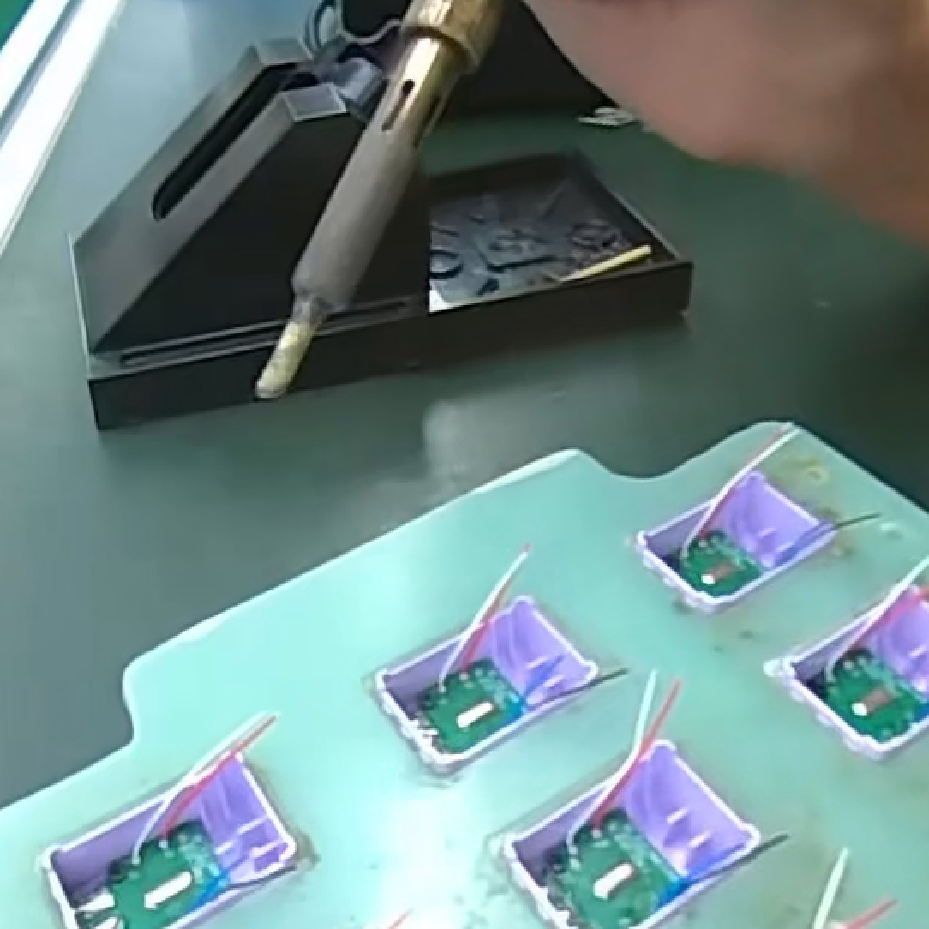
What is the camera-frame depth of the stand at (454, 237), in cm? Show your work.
Edge pixels: (86, 382), (693, 264)
True size parallel to the image plane ≈ 16.2 cm
Apparent size = sqrt((693 - 86)^2 + (382 - 264)^2) = 618 px
Focal length ≈ 1090 px
Distance from the camera = focal length * true size / apparent size = 1090 * 16.2 / 618 = 28.6 cm
